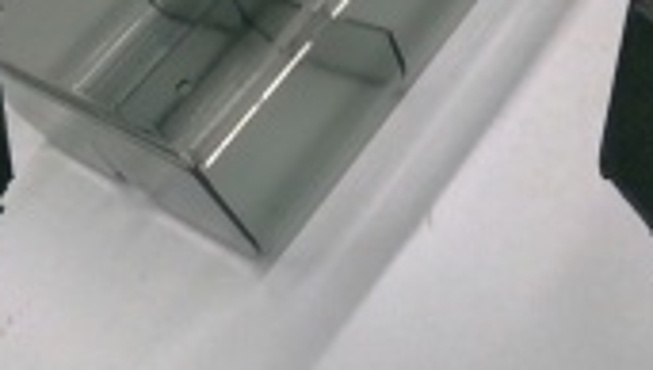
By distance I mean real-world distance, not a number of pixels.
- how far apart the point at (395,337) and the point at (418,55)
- 7.8 cm or so.
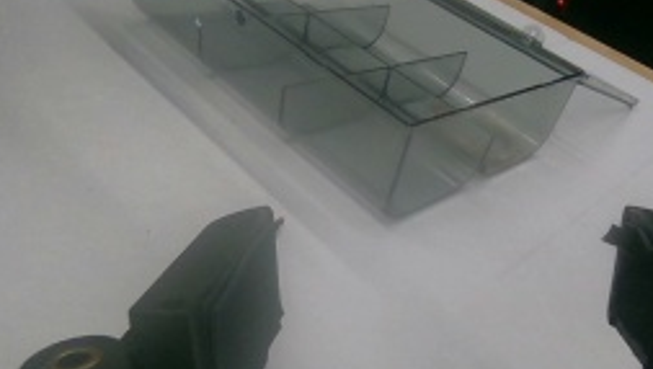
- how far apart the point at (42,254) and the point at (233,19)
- 11.9 cm or so.
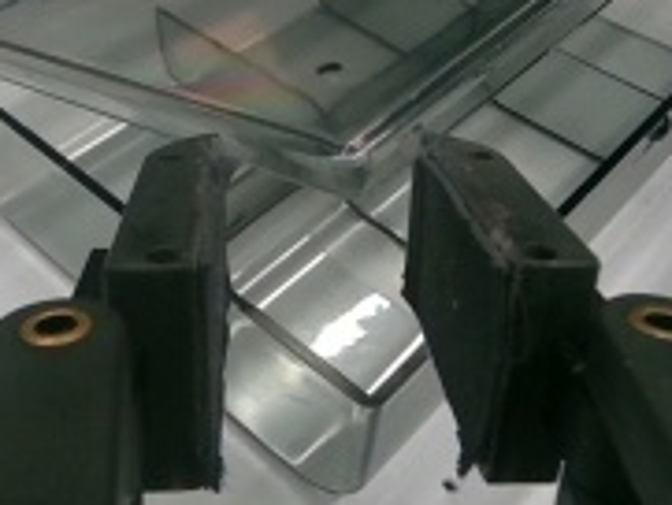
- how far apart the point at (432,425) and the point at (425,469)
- 1.0 cm or so.
